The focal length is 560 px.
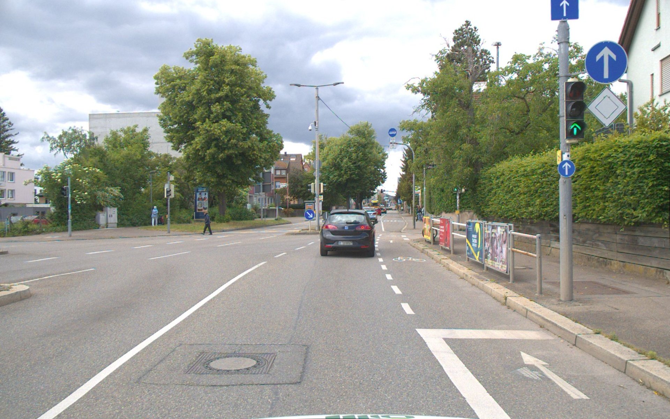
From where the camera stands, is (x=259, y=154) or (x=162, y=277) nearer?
(x=162, y=277)

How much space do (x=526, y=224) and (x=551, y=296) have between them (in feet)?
31.9

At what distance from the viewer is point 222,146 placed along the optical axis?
147 feet

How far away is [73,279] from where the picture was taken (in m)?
12.1

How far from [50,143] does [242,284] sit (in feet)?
107

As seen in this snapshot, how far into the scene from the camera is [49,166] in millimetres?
36085

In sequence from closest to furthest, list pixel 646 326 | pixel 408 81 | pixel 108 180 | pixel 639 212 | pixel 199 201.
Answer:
pixel 646 326
pixel 639 212
pixel 408 81
pixel 108 180
pixel 199 201

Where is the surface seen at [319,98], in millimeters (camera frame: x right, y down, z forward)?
(-1353, -6450, 35671)

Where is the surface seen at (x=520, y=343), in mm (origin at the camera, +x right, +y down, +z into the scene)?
(2108, 1534, 6607)

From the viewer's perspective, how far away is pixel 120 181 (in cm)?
4284

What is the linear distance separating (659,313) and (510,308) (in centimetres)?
213

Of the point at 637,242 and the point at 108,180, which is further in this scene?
the point at 108,180

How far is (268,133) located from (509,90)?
104 feet

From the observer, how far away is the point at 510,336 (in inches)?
273

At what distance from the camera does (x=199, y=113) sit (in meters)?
45.1

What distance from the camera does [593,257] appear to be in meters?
13.3

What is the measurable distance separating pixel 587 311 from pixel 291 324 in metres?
4.07

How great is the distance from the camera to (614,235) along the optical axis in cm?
1236

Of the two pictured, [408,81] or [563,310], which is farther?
[408,81]

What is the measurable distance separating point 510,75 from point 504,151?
3.11 meters

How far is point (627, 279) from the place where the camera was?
1077 cm

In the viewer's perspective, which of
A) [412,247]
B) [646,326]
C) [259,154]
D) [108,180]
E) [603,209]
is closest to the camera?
[646,326]

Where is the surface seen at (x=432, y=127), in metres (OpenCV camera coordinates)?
(3.68, -3.02, 22.60)
